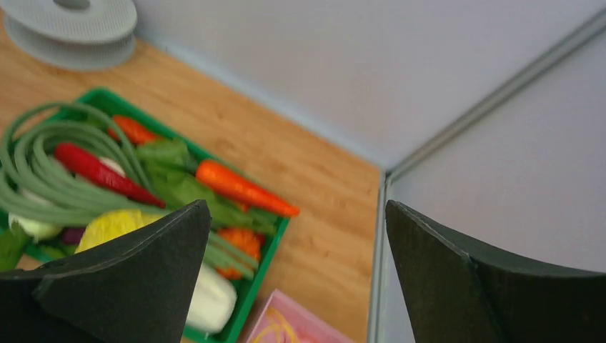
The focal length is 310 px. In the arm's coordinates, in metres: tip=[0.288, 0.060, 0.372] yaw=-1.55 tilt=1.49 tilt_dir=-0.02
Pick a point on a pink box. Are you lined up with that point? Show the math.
Pink box: at (306, 321)
Spot straight below the gripper: (182, 317)
Error right in the picture ≈ 0.167 m
Error up in the picture ≈ -0.001 m
Picture right, in the arm's axes = (cos(yaw), sin(yaw)) = (cos(-1.55), sin(-1.55)) = (0.021, -1.000)
Picture up, in the arm's axes = (-sin(yaw), cos(yaw)) = (1.000, 0.021)
Move = error right · picture right + error up · picture up = 0.167 · (0.021, -1.000) + (-0.001) · (1.000, 0.021) = (0.003, -0.167) m
New position = tip + move = (0.288, 0.060) + (0.003, -0.167) = (0.291, -0.107) m
Distance to move = √(0.003² + (-0.167)²) = 0.167 m
Lined up (within 0.02 m)? 0.167 ≥ 0.02, so no
